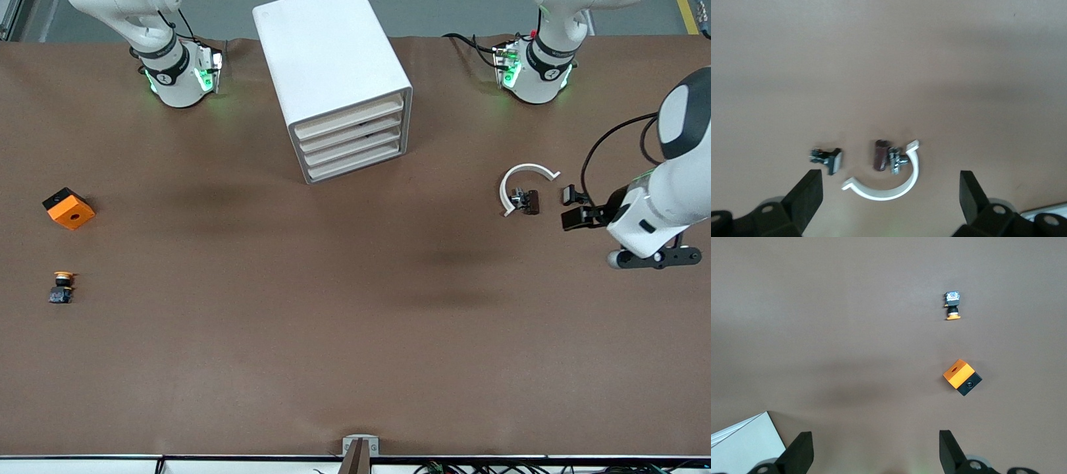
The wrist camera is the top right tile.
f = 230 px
How big is the gap between the gripper tips and the white C-shaped clip at [888, 195], in cm? Answer: ~40.3 cm.
